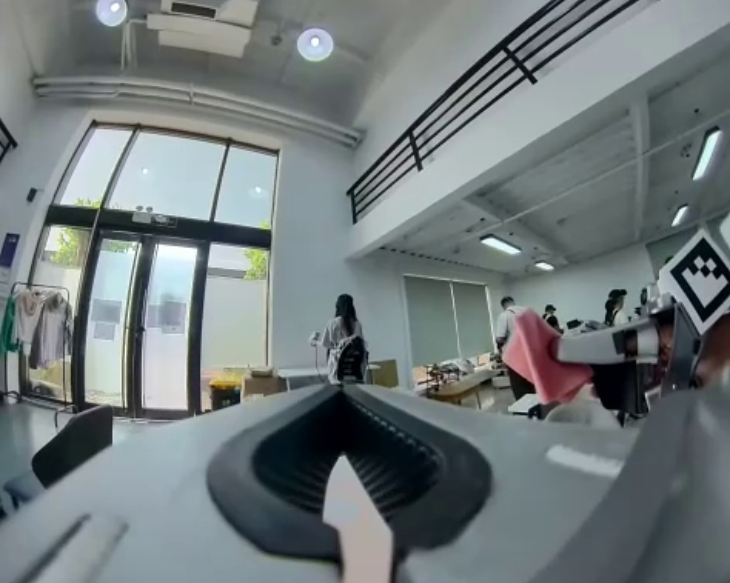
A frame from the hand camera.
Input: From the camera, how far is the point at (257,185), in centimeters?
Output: 320.1 centimeters
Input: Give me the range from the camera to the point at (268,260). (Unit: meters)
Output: 3.049 meters
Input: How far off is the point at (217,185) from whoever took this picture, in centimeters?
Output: 283.6 centimeters
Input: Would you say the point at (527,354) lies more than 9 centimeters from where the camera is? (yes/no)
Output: yes
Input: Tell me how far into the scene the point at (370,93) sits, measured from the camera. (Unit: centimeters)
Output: 306.8 centimeters
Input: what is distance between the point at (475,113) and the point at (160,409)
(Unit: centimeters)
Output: 475.3 centimeters
